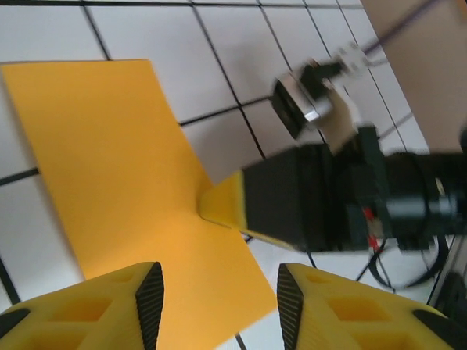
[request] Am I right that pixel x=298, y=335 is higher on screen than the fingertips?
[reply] No.
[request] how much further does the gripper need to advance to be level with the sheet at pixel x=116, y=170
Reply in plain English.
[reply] Along where the gripper points, the separation between its tips and the sheet is 9.9 cm.
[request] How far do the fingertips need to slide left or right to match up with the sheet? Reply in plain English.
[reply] Centering the tool tip on the sheet calls for a sideways translation of 6.3 cm to the left.
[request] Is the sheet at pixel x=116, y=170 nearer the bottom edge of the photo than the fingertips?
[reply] No.
